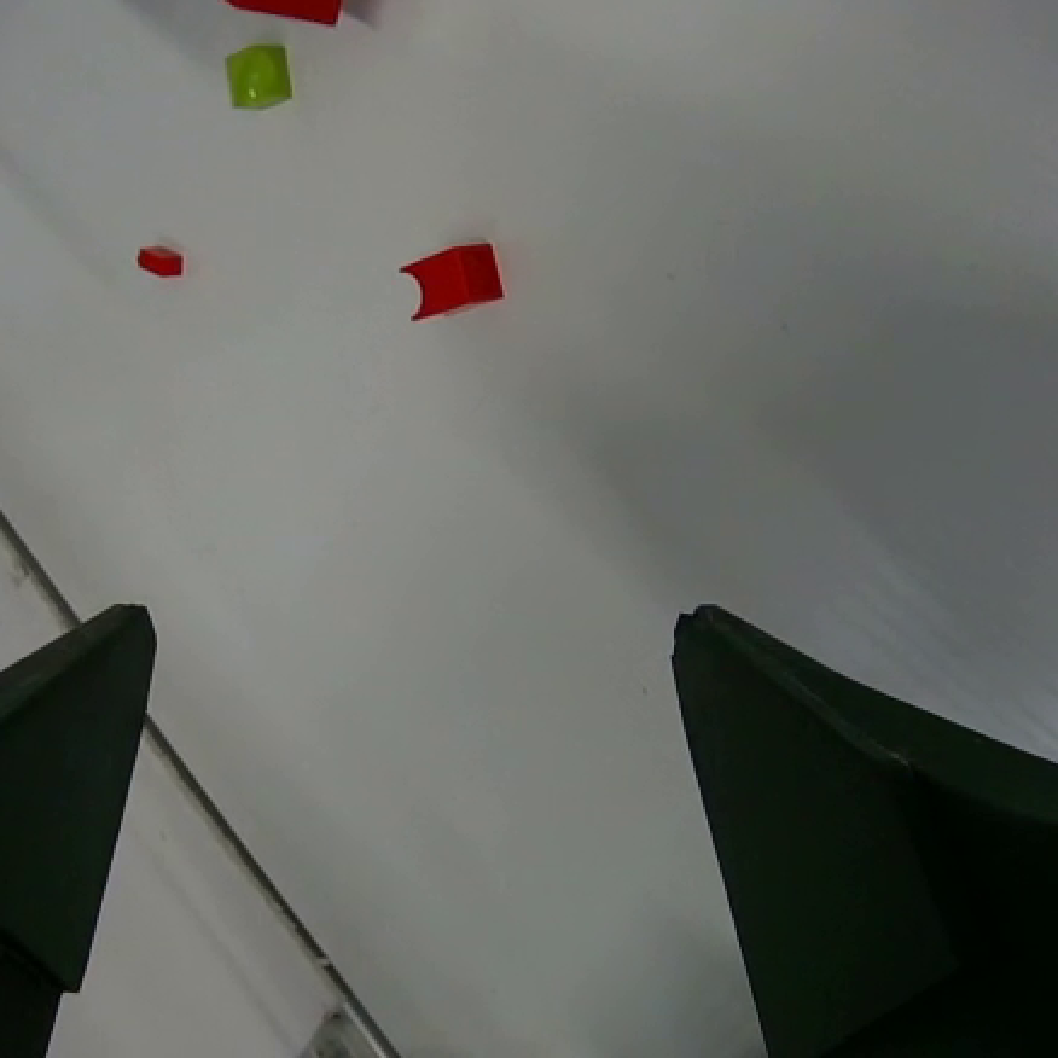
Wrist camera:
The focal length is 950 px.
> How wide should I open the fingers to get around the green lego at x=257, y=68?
0.8 inches
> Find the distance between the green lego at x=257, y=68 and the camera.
11.9 inches
